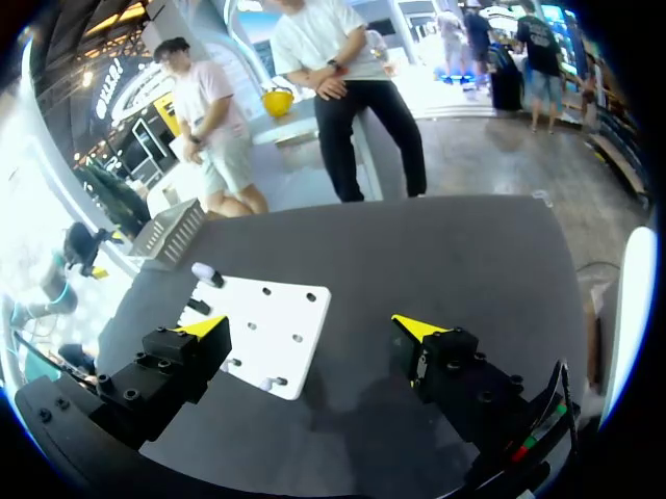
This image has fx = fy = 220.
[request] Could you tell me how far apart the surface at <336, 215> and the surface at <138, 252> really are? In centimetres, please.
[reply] 76.3 cm
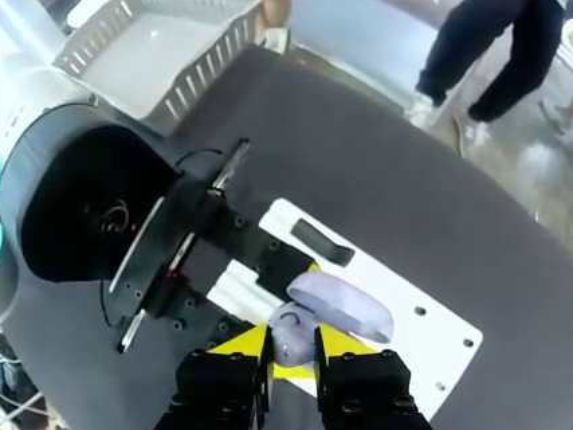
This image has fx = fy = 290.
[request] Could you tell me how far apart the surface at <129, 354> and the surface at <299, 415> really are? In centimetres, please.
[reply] 21.4 cm
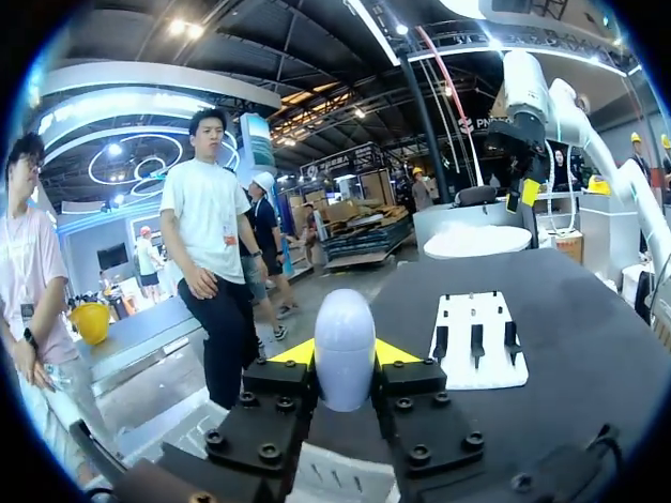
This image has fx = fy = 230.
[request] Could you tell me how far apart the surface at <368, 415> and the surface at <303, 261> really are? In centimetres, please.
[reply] 398.9 cm
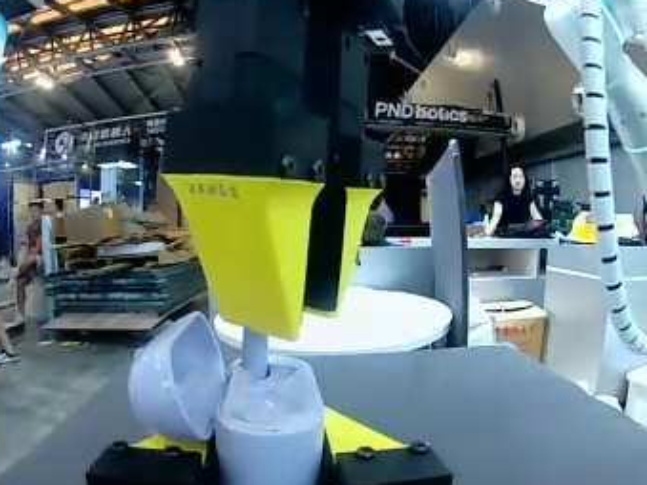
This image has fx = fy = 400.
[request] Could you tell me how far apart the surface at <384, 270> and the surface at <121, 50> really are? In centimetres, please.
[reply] 494.6 cm
